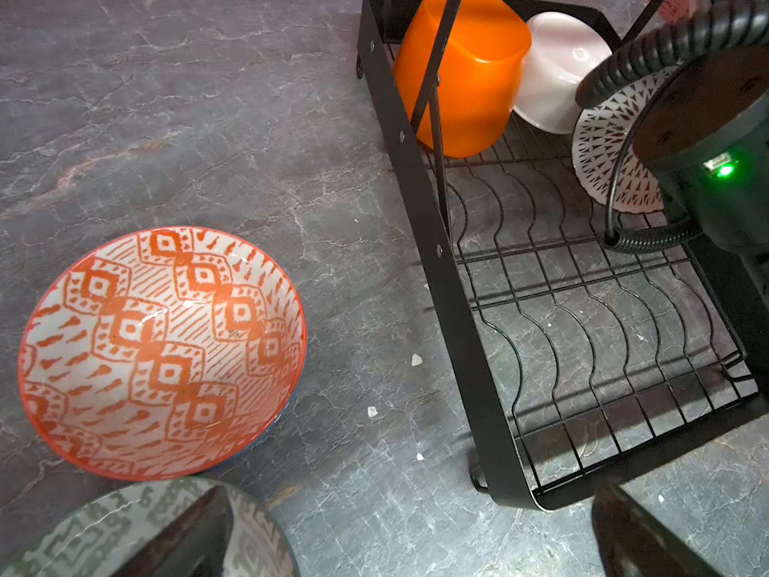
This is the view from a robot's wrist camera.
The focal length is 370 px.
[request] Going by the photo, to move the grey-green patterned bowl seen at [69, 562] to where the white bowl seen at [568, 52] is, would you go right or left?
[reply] right
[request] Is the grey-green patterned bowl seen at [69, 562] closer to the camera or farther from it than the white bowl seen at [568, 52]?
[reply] closer
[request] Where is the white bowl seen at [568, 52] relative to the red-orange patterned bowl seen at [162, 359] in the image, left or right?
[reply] right
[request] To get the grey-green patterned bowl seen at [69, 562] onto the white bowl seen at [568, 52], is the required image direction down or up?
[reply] up
